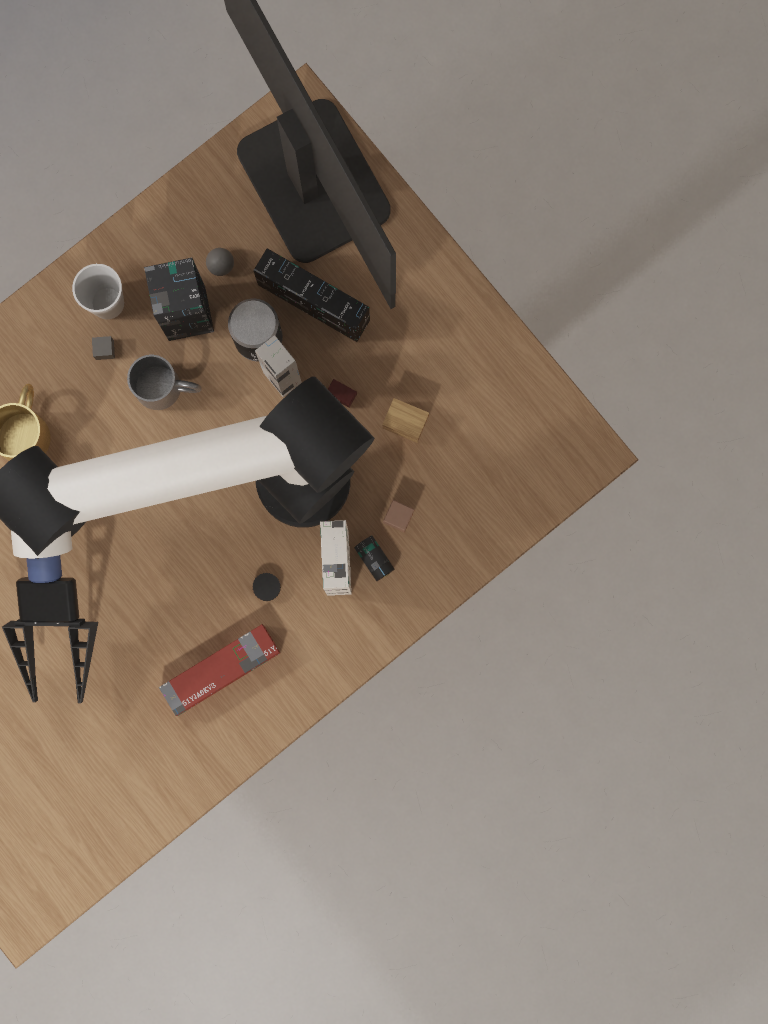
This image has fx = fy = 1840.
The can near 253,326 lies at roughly 2.68 metres from the camera.
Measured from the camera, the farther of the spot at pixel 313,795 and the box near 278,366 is the spot at pixel 313,795.
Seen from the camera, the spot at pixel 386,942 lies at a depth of 3.47 metres.
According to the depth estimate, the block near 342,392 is 2.76 metres from the camera.
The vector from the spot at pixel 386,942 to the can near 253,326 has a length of 1.36 metres.
